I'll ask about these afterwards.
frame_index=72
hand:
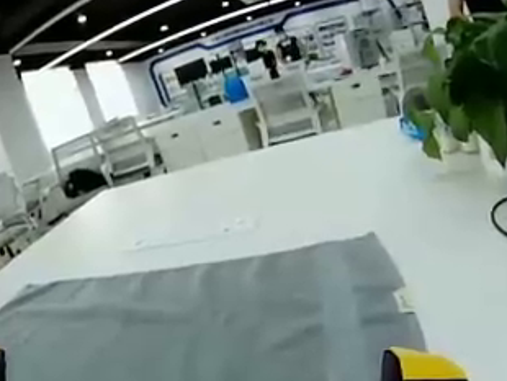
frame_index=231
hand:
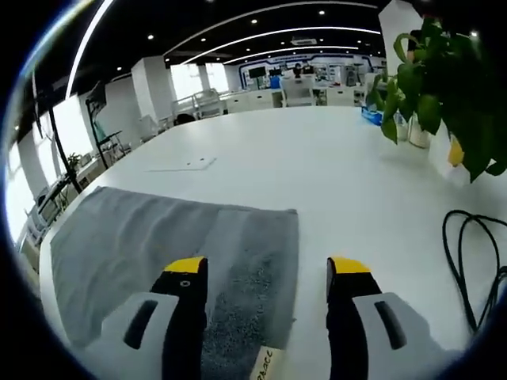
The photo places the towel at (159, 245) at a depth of 18 centimetres.
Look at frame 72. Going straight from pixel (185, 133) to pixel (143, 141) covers 42 centimetres.
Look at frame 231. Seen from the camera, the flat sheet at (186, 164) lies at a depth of 37 centimetres.
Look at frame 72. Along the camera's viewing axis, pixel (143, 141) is 307 centimetres out.
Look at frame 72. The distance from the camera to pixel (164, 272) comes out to 56 centimetres.
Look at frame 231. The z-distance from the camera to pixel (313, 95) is 219 centimetres.
